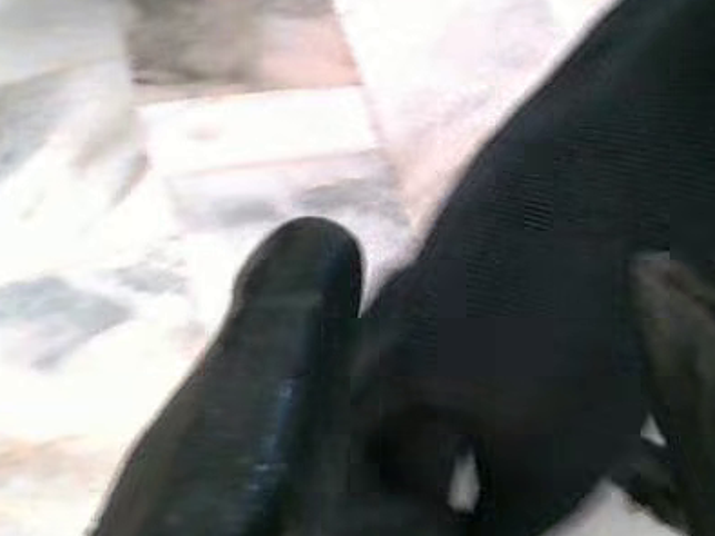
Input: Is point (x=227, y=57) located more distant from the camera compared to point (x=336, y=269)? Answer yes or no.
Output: Yes
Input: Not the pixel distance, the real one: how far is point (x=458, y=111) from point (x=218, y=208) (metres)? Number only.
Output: 0.351
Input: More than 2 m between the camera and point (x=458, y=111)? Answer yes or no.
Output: No
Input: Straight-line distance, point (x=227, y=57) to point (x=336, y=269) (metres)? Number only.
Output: 1.037
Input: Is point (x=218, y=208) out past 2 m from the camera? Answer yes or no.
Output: No
